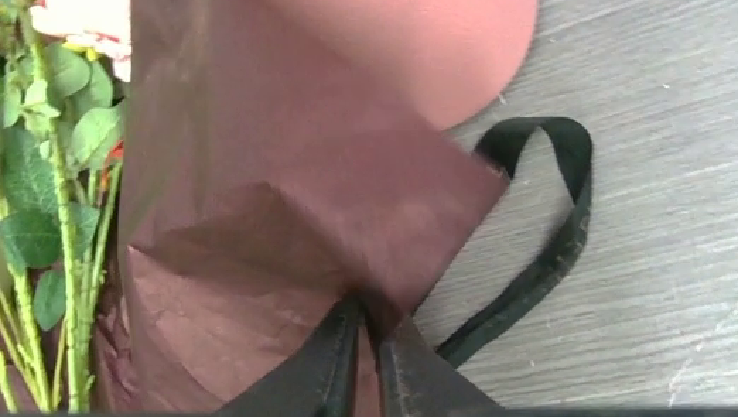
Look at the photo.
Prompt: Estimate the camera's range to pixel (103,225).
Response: I'd estimate 32.5 centimeters.

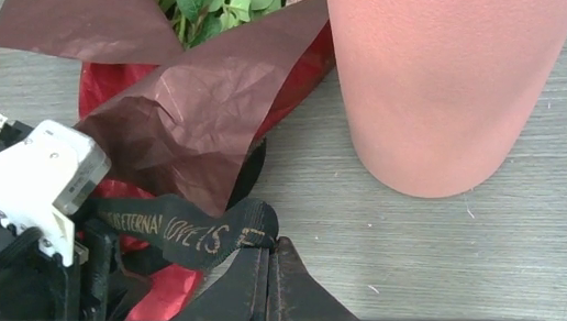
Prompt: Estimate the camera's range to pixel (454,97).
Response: I'd estimate 19.1 centimeters.

